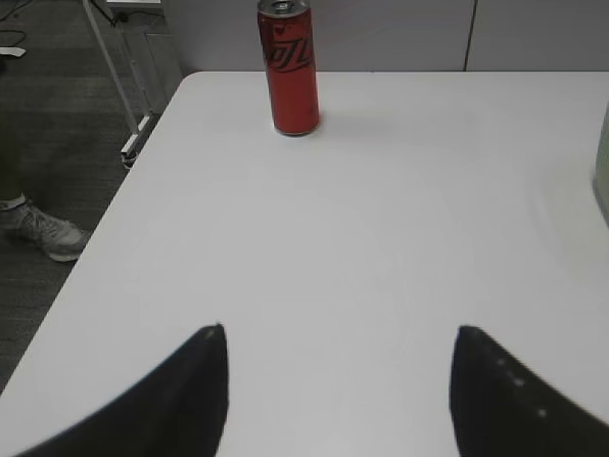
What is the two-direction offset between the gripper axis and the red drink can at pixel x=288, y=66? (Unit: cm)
Left by 4.6 centimeters, then up by 5.0 centimeters.
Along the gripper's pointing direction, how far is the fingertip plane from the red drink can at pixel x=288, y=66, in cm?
43.1 centimeters.
